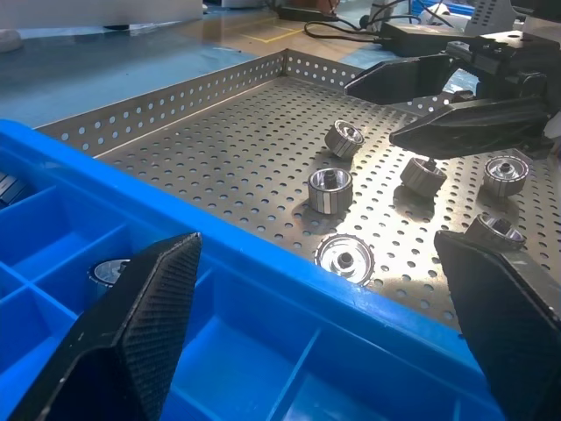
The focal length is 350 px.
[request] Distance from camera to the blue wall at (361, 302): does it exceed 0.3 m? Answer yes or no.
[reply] No
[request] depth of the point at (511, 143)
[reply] 0.193 m
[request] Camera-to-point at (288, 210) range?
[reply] 0.283 m
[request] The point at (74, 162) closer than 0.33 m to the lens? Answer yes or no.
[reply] Yes
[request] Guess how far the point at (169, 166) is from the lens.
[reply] 0.317 m
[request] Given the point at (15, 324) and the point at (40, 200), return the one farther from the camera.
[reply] The point at (40, 200)
